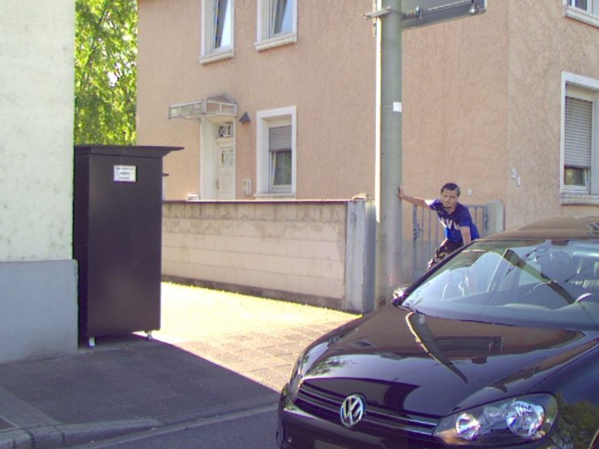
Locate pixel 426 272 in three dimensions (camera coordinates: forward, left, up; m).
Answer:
(4.80, -0.80, -0.29)

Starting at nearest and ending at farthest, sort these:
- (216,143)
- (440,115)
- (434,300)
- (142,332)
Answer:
(434,300)
(142,332)
(440,115)
(216,143)

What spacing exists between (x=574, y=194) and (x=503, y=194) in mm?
1938

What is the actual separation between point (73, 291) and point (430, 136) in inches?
317

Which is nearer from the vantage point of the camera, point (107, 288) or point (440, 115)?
point (107, 288)

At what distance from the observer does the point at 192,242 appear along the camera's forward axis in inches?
507

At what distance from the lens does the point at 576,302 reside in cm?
517

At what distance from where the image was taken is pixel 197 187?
18709 millimetres

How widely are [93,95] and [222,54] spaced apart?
37.3 ft

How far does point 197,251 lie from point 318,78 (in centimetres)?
475

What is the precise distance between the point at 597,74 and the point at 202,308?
8813mm

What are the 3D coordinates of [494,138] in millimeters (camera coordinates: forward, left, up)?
(12493, -3195, 1370)

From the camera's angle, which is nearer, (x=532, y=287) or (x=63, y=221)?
(x=532, y=287)

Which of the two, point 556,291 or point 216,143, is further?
point 216,143

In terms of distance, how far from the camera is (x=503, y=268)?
5255 mm

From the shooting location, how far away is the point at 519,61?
1244 centimetres

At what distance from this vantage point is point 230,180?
60.1ft

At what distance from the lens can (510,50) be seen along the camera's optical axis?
12.3 m

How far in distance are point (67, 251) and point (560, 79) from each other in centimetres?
963

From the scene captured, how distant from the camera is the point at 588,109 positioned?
1443 cm

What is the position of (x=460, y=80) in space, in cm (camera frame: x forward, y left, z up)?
(1295, -274, 238)

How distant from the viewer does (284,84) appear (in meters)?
16.2

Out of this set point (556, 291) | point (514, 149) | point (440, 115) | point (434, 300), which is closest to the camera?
point (434, 300)
